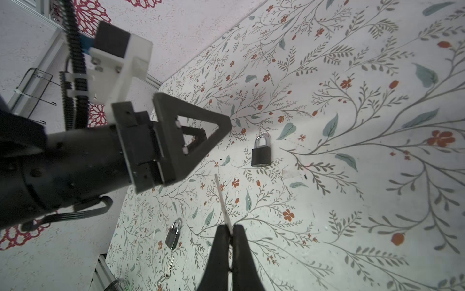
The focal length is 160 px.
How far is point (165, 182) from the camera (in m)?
0.124
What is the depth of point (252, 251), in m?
0.232
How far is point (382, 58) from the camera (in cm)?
20.0
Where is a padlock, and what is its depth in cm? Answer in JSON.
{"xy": [261, 152], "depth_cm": 26.4}
